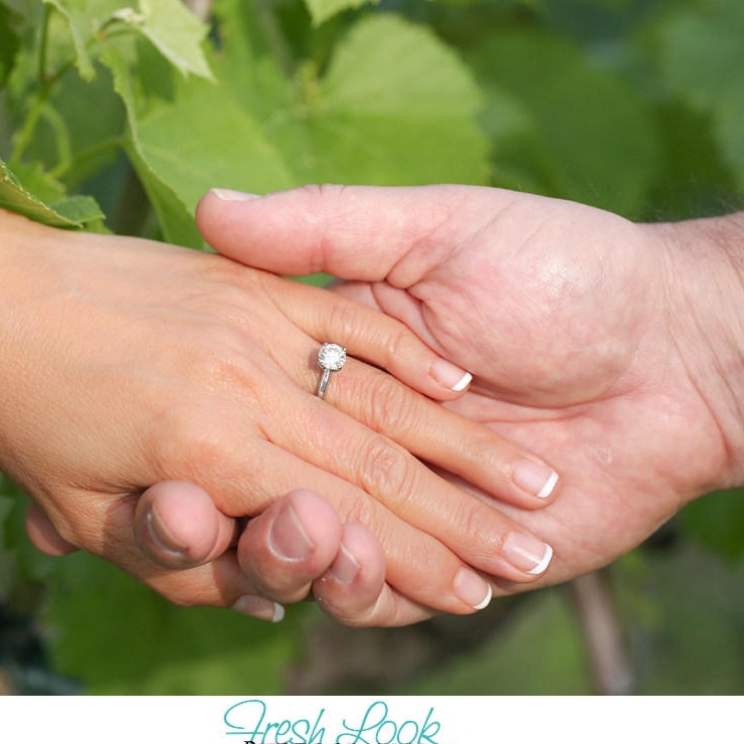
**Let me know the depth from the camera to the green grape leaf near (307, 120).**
40.7 centimeters

